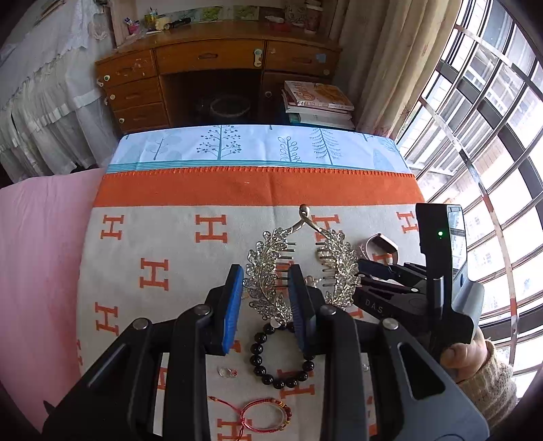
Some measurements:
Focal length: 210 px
| range to the blanket at (170, 237) | 0.279m |
| depth at the gold leaf-shaped hair comb at (264, 269) | 0.126m |
| viewer distance to pixel (222, 360) | 0.208m |
| distance from the wooden desk at (210, 78) to the blanket at (170, 237) | 0.943m |
| depth gap pixel (286, 153) vs pixel (396, 249) | 0.101m |
| farther from lens, pixel (240, 340) or the wooden desk at (210, 78) | the wooden desk at (210, 78) |
| distance camera to pixel (123, 205) | 0.295m |
